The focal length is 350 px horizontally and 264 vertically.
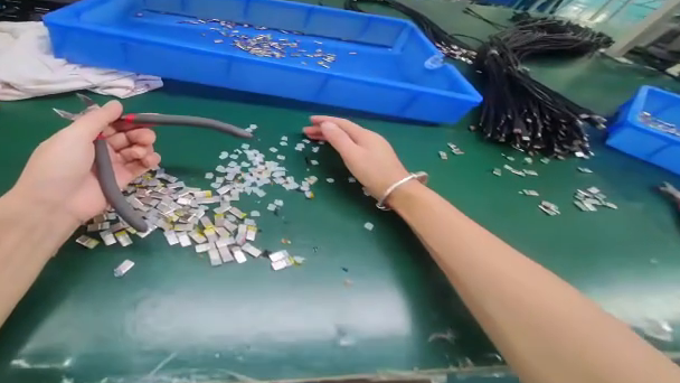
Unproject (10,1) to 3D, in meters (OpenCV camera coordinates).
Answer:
(-0.510, -0.384, 0.399)

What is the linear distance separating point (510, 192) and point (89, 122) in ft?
1.48

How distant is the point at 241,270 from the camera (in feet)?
0.95

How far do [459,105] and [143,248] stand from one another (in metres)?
0.44

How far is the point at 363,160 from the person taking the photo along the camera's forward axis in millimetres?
340

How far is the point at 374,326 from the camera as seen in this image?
30.0 cm

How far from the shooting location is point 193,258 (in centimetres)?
28.4

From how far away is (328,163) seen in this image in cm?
40.7

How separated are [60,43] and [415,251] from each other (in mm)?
484

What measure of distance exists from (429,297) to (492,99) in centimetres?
43.5

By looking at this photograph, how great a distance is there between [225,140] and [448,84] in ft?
1.14

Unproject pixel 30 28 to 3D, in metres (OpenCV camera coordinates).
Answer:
(-0.373, -0.257, 0.325)

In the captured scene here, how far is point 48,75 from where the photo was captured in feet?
1.08

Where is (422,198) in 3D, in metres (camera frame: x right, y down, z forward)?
(0.069, 0.005, 0.333)

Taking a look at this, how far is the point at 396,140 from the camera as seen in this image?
48.5cm

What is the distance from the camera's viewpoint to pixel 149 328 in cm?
24.6

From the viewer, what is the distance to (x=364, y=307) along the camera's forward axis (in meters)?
0.31
